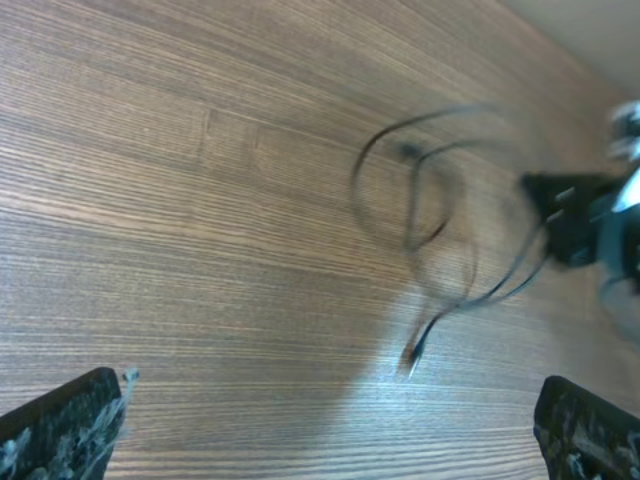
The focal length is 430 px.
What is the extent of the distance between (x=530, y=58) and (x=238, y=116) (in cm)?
42.7

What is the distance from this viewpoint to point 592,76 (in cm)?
63.3

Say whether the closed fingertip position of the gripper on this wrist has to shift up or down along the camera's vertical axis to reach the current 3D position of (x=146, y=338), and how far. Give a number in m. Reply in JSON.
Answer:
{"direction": "down", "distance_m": 0.024}

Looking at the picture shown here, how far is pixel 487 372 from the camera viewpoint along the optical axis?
1.318 ft

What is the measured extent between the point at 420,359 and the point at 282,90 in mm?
248

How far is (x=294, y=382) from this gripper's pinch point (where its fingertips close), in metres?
0.217

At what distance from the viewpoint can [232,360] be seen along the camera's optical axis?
0.924 ft

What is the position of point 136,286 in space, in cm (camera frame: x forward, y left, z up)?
(26.0, 10.9, -2.7)

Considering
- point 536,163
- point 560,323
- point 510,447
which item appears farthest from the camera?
point 536,163

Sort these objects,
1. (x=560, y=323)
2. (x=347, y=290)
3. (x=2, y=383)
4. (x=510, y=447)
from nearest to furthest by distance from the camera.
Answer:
(x=2, y=383) < (x=347, y=290) < (x=510, y=447) < (x=560, y=323)

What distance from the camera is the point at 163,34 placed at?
0.297 m

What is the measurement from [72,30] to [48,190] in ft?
0.338

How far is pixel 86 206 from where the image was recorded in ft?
0.834

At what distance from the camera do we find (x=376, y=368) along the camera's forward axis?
13.31 inches

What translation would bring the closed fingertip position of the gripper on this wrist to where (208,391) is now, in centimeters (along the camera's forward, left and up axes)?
(17.5, 7.1, -6.0)

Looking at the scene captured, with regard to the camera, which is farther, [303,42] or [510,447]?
[510,447]

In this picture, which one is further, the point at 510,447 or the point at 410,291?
the point at 510,447

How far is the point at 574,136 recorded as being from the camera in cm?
57.0

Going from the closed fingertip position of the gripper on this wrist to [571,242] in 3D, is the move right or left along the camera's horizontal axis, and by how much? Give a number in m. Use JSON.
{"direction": "right", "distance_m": 0.191}

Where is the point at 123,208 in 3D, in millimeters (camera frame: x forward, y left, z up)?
(264, 118, 19)

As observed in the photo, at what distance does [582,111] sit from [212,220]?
22.17 inches

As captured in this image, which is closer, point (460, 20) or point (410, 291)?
point (410, 291)

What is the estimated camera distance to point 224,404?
0.897 ft

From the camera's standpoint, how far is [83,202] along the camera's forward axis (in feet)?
0.832

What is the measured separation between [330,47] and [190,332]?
0.262 metres

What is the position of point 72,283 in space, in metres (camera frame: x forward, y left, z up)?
(0.244, 0.137, -0.024)

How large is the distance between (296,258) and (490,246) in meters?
0.225
